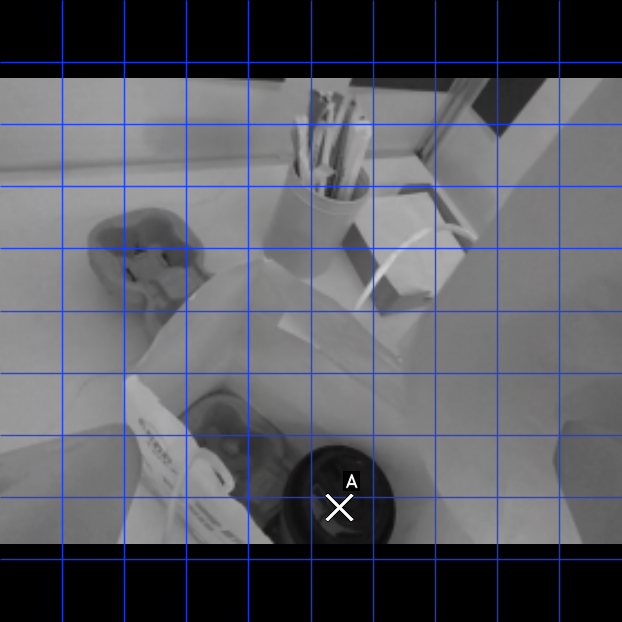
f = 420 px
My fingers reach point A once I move 0.3 cm left, 20.5 cm down and 13.6 cm forward.
